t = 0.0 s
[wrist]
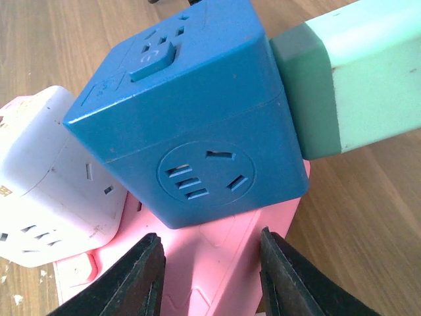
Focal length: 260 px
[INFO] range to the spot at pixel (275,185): 8.1 cm
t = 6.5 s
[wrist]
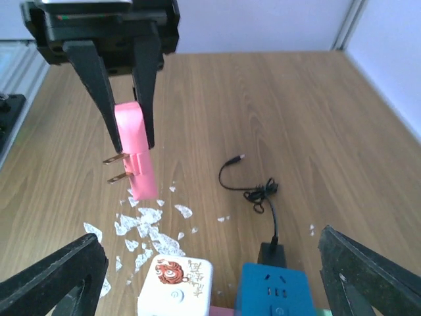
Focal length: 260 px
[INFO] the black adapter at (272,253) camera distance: 27.9 cm
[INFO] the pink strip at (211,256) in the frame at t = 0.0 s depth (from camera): 9.1 cm
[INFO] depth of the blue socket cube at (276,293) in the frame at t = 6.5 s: 21.6 cm
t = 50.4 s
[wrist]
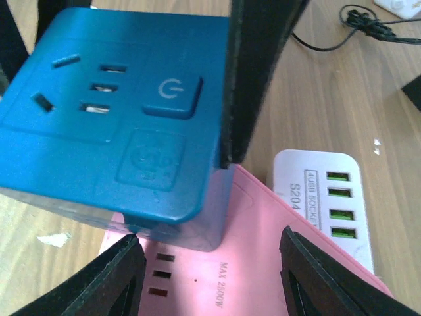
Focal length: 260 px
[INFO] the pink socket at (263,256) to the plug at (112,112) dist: 8.3 cm
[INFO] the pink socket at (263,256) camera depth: 10.8 cm
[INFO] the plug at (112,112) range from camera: 6.1 cm
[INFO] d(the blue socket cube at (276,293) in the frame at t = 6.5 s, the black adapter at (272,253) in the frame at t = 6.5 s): 6.5 cm
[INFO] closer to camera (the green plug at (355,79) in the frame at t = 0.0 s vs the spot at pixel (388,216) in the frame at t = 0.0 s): The green plug at (355,79) in the frame at t = 0.0 s
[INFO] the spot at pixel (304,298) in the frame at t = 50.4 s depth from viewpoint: 7.9 cm
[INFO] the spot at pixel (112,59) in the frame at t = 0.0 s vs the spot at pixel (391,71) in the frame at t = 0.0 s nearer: The spot at pixel (391,71) in the frame at t = 0.0 s
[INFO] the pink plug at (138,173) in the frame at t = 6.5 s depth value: 16.6 cm
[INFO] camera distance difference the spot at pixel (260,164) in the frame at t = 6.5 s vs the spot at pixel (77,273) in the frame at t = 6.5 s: 33.7 cm
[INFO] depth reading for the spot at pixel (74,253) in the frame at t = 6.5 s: 7.5 cm
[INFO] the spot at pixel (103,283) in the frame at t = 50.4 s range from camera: 6.2 cm
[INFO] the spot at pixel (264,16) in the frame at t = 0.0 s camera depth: 18.4 cm
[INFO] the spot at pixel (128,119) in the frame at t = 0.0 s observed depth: 6.4 cm
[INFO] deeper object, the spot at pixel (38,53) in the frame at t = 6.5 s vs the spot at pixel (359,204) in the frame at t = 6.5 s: The spot at pixel (38,53) in the frame at t = 6.5 s
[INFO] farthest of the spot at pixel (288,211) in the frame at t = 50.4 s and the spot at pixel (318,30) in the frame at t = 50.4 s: The spot at pixel (318,30) in the frame at t = 50.4 s
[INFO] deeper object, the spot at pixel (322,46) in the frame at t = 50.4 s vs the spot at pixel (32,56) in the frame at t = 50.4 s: The spot at pixel (322,46) in the frame at t = 50.4 s
